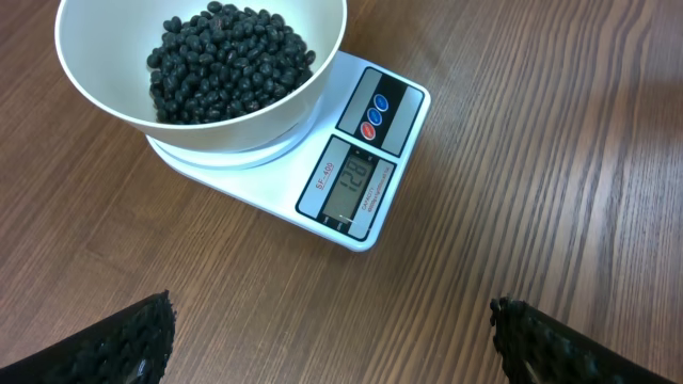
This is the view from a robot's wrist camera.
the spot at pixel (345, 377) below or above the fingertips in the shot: Below
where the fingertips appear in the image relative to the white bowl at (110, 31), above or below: Below
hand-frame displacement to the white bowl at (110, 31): Left 6 inches, up 3 inches, forward 7 inches
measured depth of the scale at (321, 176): 10 inches
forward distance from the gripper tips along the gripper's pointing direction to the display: 7 inches
